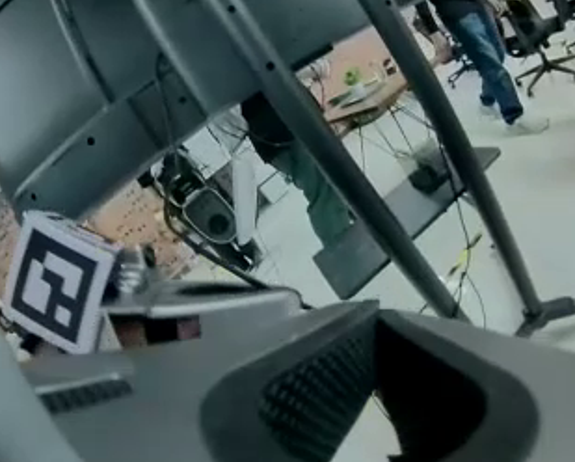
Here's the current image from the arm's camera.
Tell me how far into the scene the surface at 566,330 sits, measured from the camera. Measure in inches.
The depth is 23.5 in.
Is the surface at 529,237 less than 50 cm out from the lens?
No
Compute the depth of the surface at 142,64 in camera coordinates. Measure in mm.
It's about 414 mm away.
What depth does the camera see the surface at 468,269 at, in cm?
108.2 cm from the camera.
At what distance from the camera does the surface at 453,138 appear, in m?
Roughly 0.412 m from the viewpoint.
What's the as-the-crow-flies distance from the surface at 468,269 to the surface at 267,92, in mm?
Around 1148 mm, point to point.
